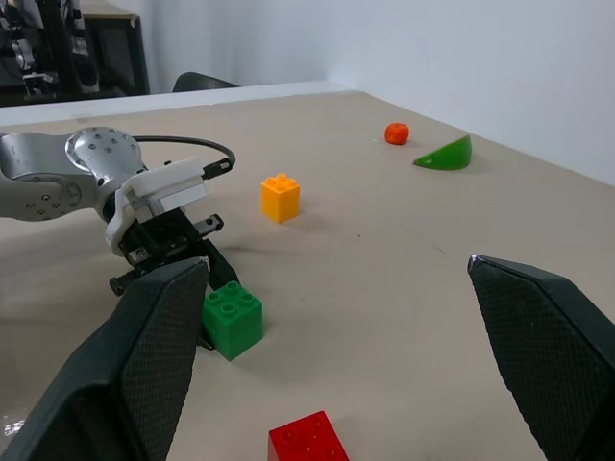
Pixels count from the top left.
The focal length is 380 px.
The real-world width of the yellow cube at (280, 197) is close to 4.0 centimetres.
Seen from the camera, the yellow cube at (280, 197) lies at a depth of 38.0 centimetres.
